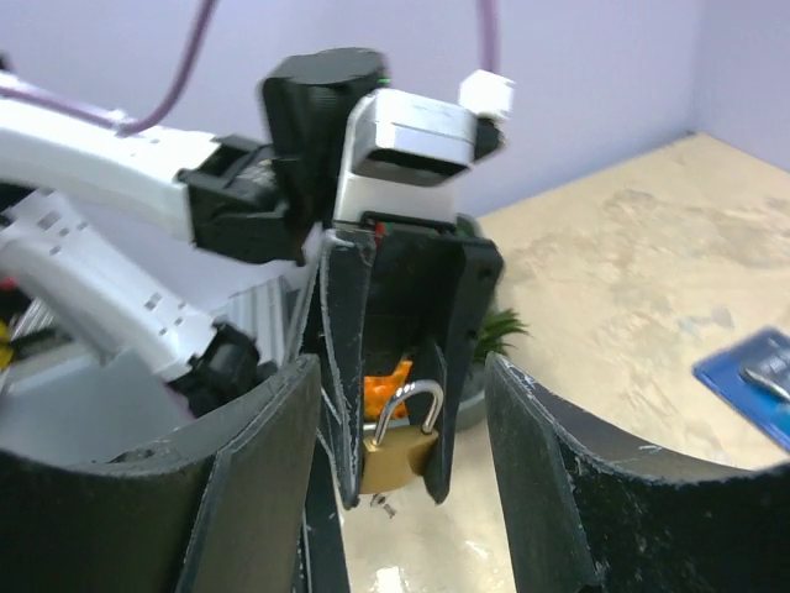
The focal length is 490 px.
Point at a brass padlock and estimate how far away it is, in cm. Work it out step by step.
Location: (396, 451)
Edge pixels: (394, 490), (408, 385)
Apparent size = sqrt((408 - 394)^2 + (490 - 385)^2) = 106 px
Real size ≈ 5.1 cm
Depth = focal length * real size / apparent size = 490 * 5.1 / 106 = 23.6 cm
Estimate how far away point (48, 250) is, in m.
0.397
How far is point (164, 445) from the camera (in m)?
0.079
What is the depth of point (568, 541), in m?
0.071
